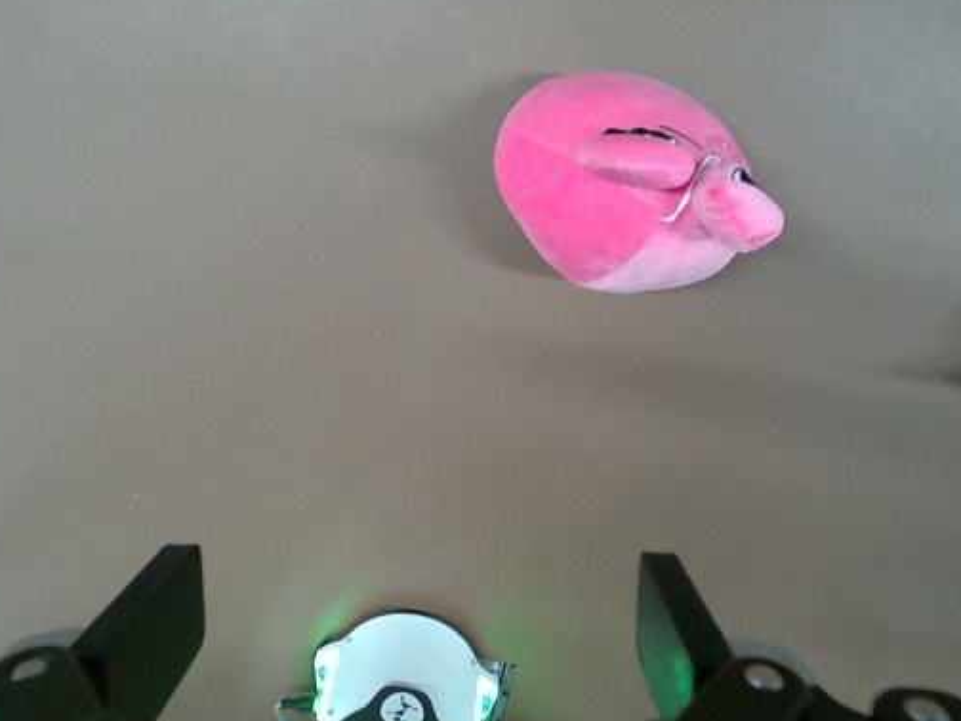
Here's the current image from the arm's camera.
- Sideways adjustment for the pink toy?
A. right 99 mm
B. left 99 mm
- A
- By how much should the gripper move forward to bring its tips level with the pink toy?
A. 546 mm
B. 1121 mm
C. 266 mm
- C
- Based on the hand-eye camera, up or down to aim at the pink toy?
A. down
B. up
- B
